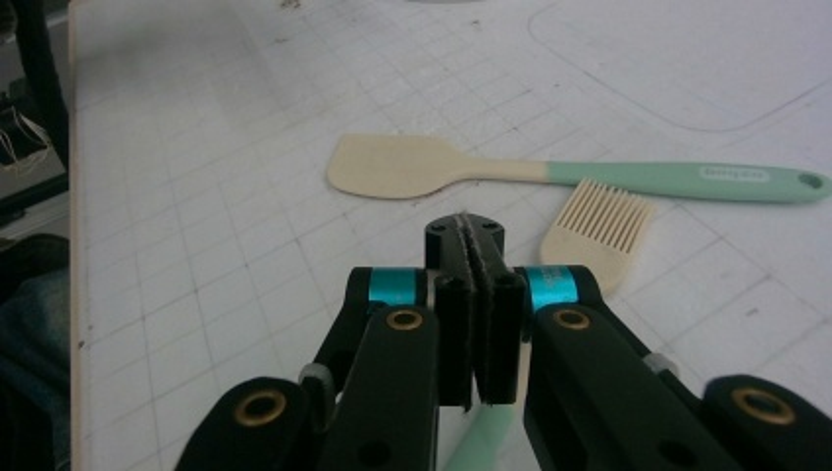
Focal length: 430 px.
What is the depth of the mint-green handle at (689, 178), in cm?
17.7
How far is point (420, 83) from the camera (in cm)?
24.5
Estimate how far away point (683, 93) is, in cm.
20.8
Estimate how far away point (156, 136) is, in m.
0.257
